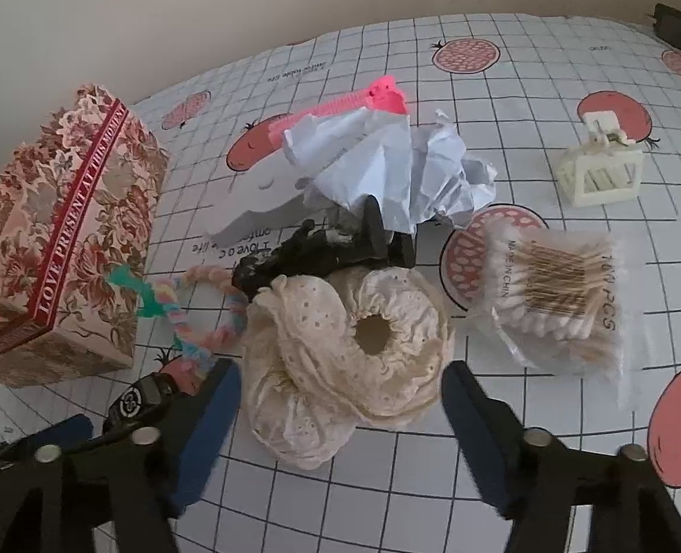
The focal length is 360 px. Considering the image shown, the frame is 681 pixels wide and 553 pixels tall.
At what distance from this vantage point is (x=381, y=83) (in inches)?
9.00

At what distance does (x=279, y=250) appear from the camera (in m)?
0.155

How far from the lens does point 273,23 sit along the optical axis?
0.372m

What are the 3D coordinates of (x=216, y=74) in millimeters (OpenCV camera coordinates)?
(-153, -250, 379)

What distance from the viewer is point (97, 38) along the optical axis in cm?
37.3

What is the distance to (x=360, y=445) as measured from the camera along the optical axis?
150 millimetres

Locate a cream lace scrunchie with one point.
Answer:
[309, 324]

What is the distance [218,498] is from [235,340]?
0.090 metres

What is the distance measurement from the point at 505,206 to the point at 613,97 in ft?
0.498

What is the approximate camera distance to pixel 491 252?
144 mm

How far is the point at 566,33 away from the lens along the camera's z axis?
0.239 m

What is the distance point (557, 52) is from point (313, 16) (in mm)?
289

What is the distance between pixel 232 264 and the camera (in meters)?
0.224

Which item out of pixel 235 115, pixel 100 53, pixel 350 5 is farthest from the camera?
pixel 100 53

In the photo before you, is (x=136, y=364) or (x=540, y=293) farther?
(x=136, y=364)

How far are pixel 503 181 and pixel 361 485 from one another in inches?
6.95

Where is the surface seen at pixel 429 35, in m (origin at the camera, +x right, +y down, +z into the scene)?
(0.086, -0.232, 0.286)

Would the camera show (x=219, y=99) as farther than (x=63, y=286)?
Yes
